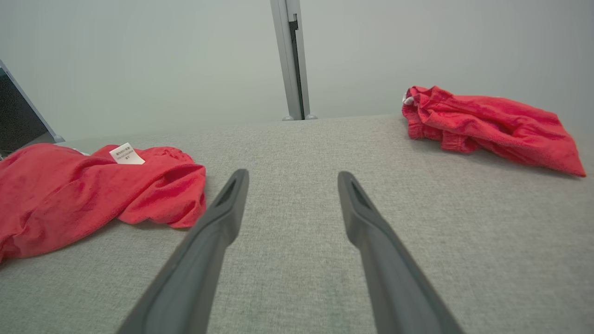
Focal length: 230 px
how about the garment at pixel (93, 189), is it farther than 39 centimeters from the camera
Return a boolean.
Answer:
False
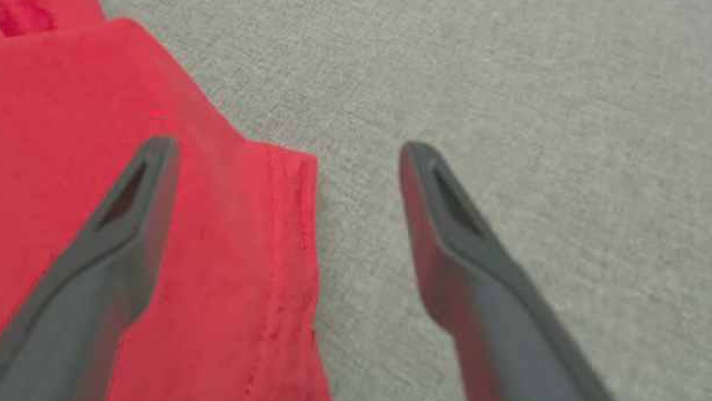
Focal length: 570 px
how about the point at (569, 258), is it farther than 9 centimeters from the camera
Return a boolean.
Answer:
True
